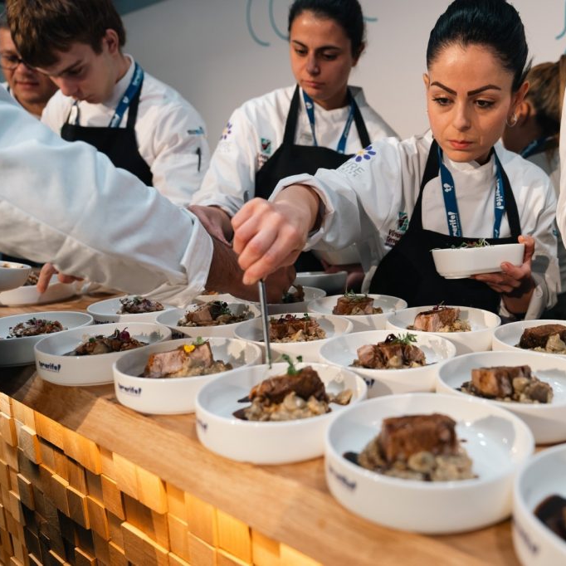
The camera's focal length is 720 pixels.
**which one closer to camera, the man wearing glasses or the blue lanyard at x=452, y=198? Tell me briefly.**
The blue lanyard is nearer.

**How far back from the lens is the white bowl at x=419, y=497? Use meters. Tell me briefly.**
I'd say 0.60 m.

**Can you estimate how long the white bowl at x=419, y=497 is? Use meters. Tell me briefly.**
Around 0.18 m long.

